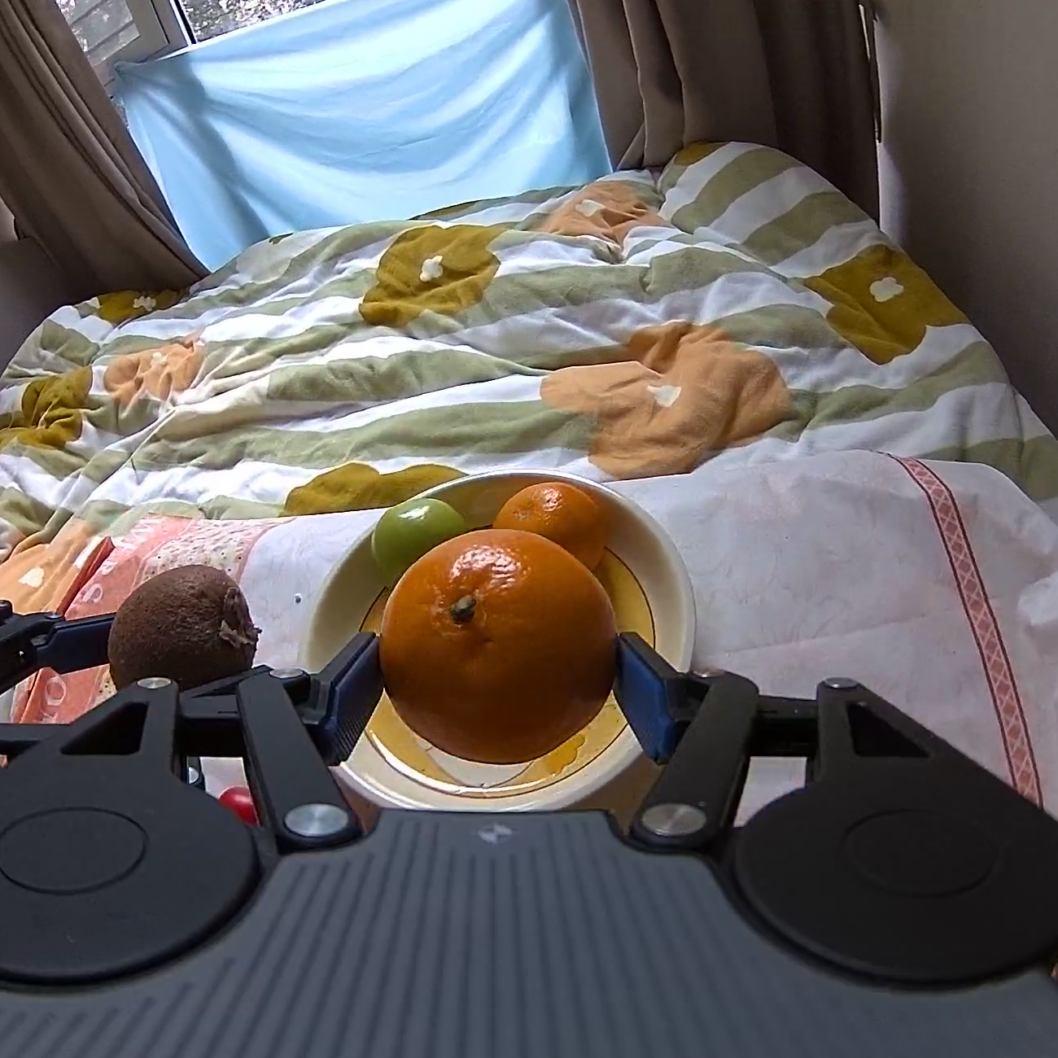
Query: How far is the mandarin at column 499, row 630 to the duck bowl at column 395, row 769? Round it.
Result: Around 19 centimeters
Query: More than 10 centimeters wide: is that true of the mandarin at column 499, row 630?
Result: No
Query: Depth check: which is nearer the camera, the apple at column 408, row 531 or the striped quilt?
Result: The apple
